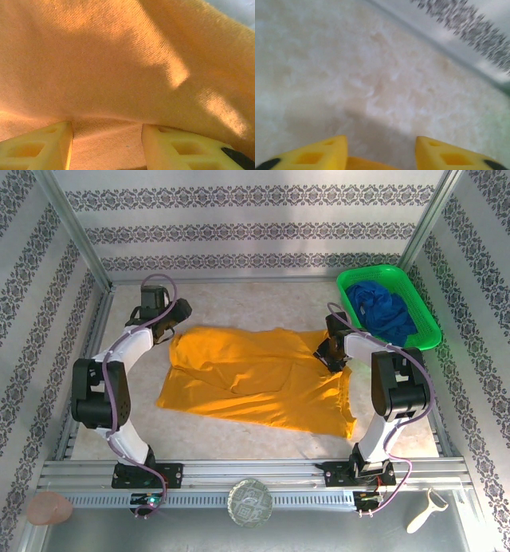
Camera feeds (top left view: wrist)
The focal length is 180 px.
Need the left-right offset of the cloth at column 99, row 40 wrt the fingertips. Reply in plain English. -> Something like 4 mm left.
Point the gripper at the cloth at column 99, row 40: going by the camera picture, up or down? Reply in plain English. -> Up, toward the cloth at column 99, row 40.
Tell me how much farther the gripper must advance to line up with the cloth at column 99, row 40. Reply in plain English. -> The cloth at column 99, row 40 is 5 mm ahead.
